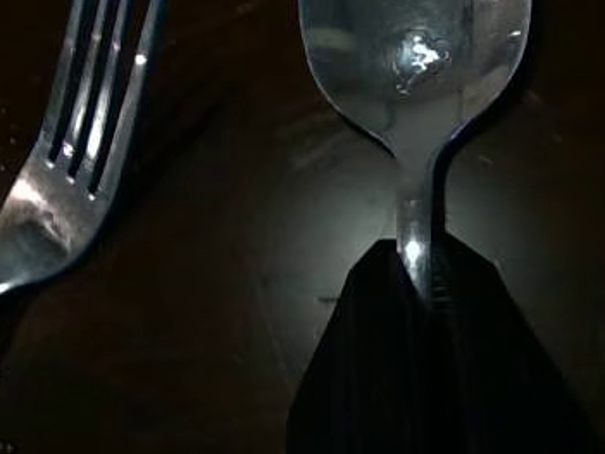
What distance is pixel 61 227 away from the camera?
13.0cm

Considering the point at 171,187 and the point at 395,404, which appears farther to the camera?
the point at 171,187

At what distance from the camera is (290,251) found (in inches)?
4.68

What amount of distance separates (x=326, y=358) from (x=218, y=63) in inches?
3.18

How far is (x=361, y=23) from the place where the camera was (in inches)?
4.41

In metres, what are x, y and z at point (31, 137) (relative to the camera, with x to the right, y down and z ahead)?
(-0.055, -0.018, 0.143)

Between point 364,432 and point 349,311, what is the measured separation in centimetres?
1.9

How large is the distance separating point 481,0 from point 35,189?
0.089 m

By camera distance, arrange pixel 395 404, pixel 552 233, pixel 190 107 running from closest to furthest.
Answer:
pixel 395 404
pixel 552 233
pixel 190 107

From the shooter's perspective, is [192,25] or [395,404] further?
[192,25]

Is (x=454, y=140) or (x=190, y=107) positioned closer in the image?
(x=454, y=140)

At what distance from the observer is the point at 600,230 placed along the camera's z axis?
0.345 feet

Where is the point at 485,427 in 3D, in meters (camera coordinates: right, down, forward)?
(0.018, 0.019, 0.068)

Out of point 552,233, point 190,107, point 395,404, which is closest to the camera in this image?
point 395,404

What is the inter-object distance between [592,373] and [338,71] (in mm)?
61

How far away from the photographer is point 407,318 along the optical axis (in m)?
0.081

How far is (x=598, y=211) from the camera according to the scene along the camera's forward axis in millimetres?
106

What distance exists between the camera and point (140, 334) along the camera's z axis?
123 millimetres

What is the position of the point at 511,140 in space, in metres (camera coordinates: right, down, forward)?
(0.032, -0.014, 0.106)

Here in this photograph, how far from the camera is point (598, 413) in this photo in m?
0.099

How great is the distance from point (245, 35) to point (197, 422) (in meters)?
0.075

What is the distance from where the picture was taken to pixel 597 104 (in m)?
0.110

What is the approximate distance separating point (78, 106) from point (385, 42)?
0.077 meters
